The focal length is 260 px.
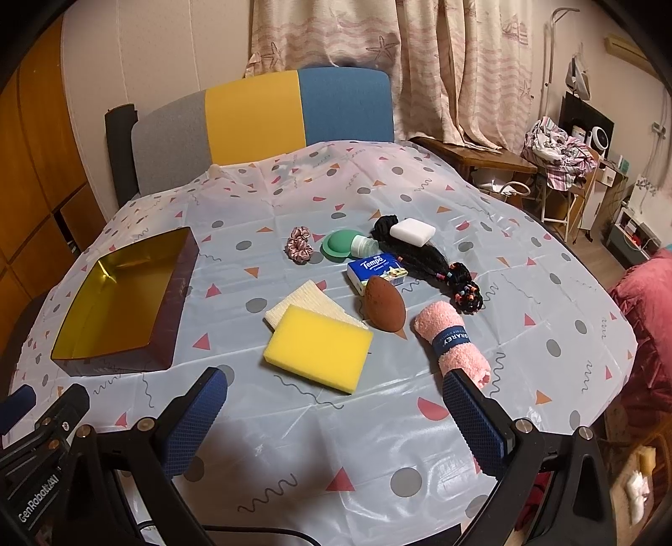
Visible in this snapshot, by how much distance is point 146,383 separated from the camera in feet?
0.861

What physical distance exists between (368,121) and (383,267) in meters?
0.837

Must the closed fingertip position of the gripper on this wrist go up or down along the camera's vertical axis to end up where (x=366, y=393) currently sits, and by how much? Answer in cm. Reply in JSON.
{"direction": "down", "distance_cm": 7.2}

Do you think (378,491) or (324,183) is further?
(324,183)

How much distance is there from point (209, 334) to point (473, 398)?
32.7 cm

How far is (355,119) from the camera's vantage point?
864 mm

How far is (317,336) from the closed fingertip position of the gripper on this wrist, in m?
0.144

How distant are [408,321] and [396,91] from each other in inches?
45.29

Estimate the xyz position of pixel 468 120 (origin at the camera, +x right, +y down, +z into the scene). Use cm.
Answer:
(64.9, -82.8, 91.0)

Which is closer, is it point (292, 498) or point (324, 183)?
point (292, 498)

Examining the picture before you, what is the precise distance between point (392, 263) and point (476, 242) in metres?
0.200

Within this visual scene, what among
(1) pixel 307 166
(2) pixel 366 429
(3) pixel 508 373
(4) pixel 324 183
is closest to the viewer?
(2) pixel 366 429

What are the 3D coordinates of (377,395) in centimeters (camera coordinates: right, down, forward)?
(4.7, 11.1, 26.0)

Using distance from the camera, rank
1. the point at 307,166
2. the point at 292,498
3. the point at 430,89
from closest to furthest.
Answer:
the point at 292,498 → the point at 307,166 → the point at 430,89

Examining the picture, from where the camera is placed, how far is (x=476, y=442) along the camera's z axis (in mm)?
71

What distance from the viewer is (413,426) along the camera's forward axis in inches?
9.10

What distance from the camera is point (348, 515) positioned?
171mm

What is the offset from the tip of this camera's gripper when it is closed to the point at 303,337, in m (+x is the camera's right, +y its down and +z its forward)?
(-0.033, 0.011, 0.142)

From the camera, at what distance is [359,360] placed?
25.8 centimetres

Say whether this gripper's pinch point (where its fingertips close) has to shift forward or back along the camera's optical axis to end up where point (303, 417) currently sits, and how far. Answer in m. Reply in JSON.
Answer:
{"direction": "forward", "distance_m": 0.115}

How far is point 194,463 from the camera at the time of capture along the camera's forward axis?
19.8 centimetres

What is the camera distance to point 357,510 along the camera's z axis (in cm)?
17.4

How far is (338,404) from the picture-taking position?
0.837ft

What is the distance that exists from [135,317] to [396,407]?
1.402ft

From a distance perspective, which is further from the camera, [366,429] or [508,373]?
[508,373]

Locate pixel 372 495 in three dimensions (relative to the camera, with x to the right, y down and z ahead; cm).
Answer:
(3.6, 18.8, 18.4)

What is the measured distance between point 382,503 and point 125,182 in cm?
142.4
